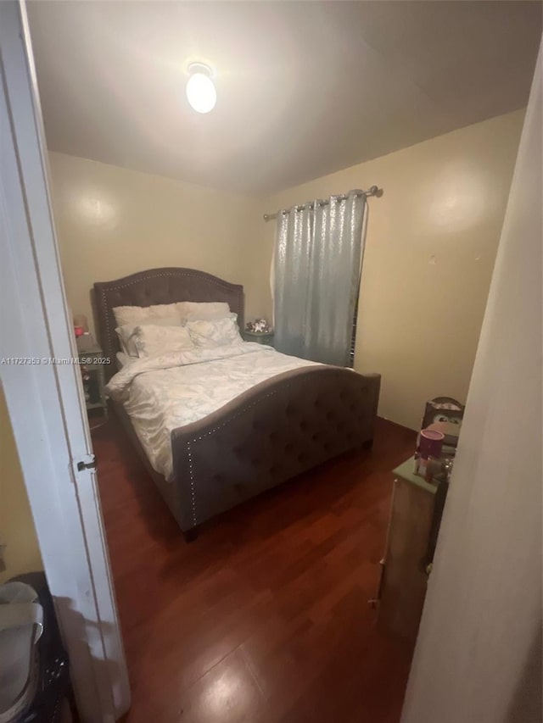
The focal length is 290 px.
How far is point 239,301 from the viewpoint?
3.61m

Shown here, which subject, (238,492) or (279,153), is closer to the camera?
(238,492)

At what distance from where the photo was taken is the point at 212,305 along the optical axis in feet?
10.6

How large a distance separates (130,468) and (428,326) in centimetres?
257

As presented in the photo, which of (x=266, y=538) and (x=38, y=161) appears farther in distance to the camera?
(x=266, y=538)

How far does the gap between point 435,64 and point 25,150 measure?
6.16 ft

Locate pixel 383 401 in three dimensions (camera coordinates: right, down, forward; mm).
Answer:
(1093, 391, 2857)

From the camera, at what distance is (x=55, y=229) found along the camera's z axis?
0.59 metres

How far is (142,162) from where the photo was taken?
2.58 m

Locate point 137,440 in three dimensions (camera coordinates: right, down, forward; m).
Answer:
(-0.91, 0.53, 1.97)

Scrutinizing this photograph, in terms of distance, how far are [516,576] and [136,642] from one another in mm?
1362

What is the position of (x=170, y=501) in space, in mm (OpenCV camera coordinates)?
(-547, 756, 1575)

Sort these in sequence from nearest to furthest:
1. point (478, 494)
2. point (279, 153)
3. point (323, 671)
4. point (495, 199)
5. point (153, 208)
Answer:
1. point (478, 494)
2. point (323, 671)
3. point (495, 199)
4. point (279, 153)
5. point (153, 208)

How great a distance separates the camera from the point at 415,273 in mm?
2422

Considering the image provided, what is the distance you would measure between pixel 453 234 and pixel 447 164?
499 mm

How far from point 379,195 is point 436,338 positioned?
1.33m

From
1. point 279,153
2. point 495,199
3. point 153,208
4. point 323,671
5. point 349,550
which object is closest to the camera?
point 323,671

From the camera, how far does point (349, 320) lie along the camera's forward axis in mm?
2859

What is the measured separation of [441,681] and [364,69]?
7.41 ft

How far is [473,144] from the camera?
199 cm

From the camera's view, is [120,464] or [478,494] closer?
[478,494]

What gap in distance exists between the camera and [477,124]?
6.39 feet

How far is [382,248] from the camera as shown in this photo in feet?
8.54
